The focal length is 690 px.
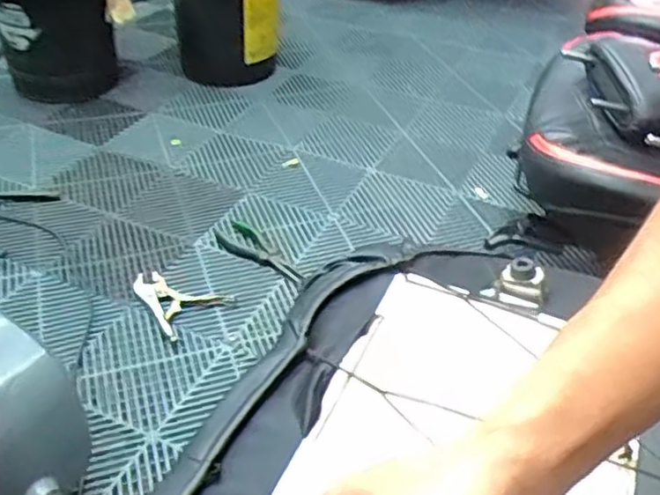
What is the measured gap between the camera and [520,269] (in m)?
0.82

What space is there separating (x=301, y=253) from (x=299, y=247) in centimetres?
1.9

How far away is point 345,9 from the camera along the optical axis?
2001 millimetres

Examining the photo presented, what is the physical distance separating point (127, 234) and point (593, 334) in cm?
108.2

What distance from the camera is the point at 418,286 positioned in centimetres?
83.9

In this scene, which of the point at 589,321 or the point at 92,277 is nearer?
the point at 589,321

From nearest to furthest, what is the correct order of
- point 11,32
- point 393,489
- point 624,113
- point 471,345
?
point 393,489 → point 471,345 → point 624,113 → point 11,32

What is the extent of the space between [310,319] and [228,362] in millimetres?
325

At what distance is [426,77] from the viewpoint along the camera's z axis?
5.633ft

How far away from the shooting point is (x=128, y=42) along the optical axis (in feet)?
5.96

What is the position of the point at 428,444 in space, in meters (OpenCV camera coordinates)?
(0.094, 0.188, 0.662)

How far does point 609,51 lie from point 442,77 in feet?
1.90

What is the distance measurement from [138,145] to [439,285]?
89.1 centimetres

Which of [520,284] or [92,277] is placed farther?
[92,277]

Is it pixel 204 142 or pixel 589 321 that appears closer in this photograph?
pixel 589 321

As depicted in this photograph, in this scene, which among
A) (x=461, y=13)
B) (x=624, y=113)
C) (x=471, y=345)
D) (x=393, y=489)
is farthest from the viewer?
(x=461, y=13)

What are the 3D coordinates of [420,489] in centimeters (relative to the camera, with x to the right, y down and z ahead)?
(3.9, 10.5, 30.0)

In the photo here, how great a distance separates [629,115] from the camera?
3.653 feet

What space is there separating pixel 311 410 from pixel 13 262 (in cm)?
73.5

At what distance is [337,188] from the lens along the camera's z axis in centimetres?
141.2

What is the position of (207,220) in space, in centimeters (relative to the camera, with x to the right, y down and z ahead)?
(-23.0, -5.1, 130.3)

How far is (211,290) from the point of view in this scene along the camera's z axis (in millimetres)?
1162

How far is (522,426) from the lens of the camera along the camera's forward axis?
30.1 centimetres
